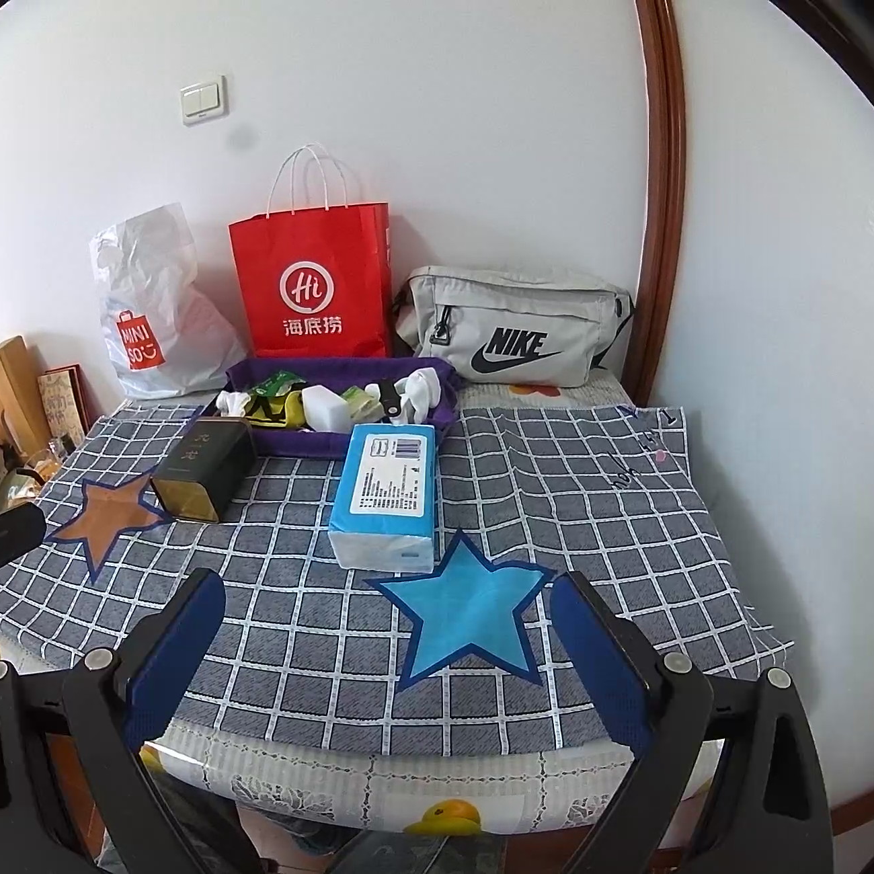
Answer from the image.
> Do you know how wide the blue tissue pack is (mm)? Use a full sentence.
A grasp on the blue tissue pack requires a jaw opening of about 90 mm.
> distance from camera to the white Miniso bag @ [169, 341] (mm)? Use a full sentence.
The camera sees the white Miniso bag @ [169, 341] at a depth of 558 mm.
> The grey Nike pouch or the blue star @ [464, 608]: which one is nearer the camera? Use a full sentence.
Of the grey Nike pouch and the blue star @ [464, 608], the one in front from the camera's view is the blue star.
